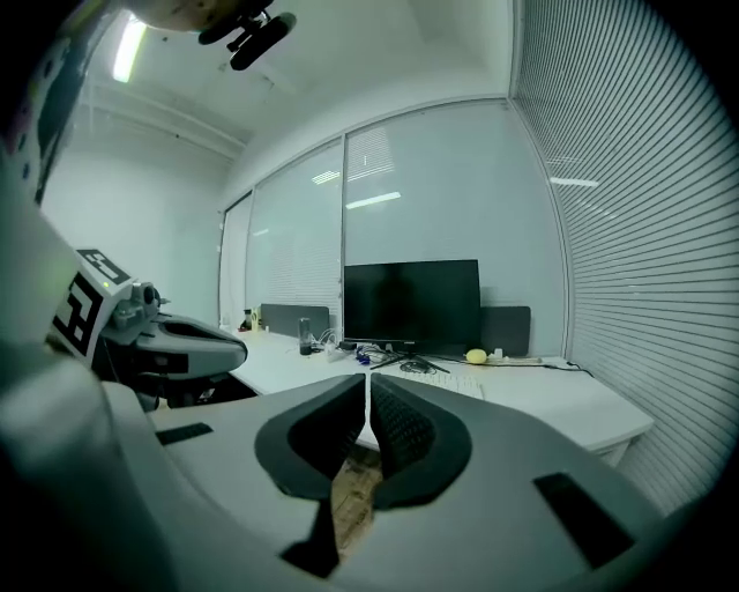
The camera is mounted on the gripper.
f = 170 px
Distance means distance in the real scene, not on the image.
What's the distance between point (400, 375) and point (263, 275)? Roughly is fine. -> roughly 1484 mm
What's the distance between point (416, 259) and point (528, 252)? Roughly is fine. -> roughly 563 mm
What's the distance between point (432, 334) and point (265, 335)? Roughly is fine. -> roughly 1252 mm
